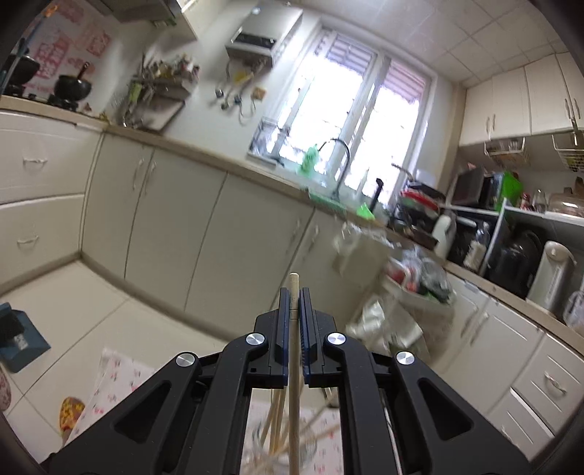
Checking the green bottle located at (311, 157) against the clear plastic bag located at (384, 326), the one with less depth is the clear plastic bag.
